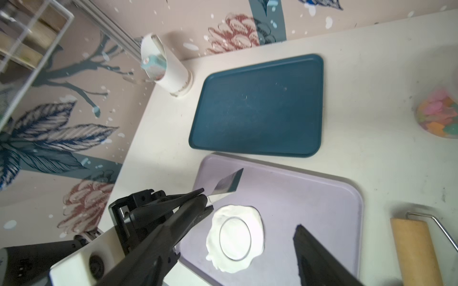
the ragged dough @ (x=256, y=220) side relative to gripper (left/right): Right
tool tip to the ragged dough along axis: 18.7 centimeters
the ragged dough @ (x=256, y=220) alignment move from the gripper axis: Right by 5.8 centimeters, down by 22.2 centimeters
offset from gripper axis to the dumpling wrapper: Right by 1.2 centimeters, down by 26.4 centimeters
